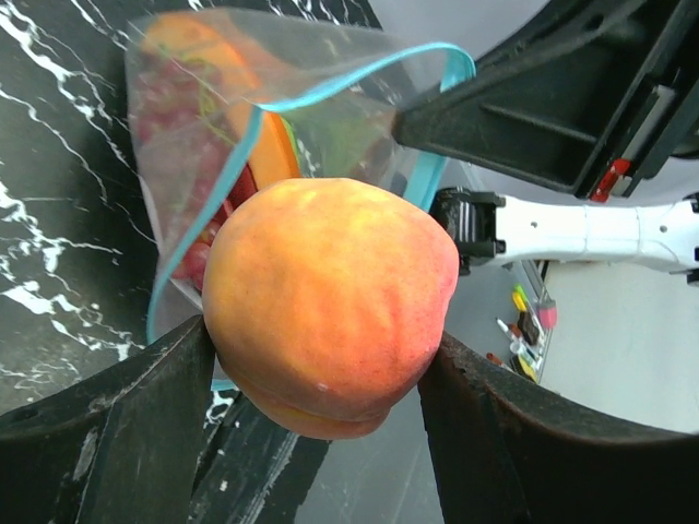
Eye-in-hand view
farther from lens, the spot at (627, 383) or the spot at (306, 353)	spot at (627, 383)
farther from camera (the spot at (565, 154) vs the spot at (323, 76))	spot at (565, 154)
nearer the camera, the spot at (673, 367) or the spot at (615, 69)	spot at (615, 69)
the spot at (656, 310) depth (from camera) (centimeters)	248.0
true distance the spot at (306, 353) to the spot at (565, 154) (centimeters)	16.1
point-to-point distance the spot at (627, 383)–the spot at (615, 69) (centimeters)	252.1
